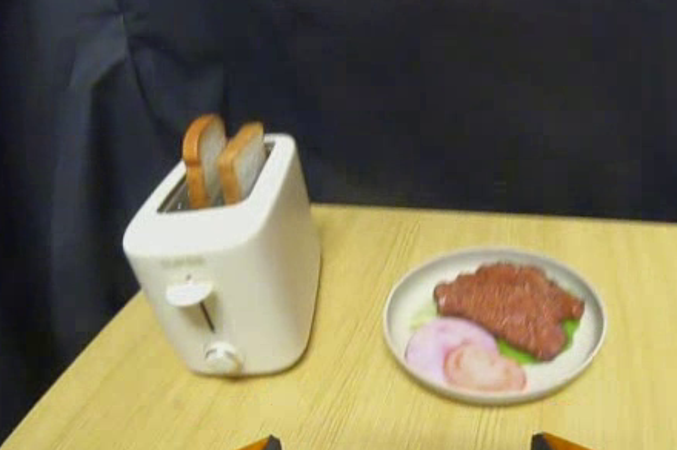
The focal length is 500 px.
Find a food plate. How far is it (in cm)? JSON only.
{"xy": [446, 349], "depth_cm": 42.3}
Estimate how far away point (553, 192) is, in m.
0.713
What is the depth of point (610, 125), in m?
0.618
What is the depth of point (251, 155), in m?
0.436
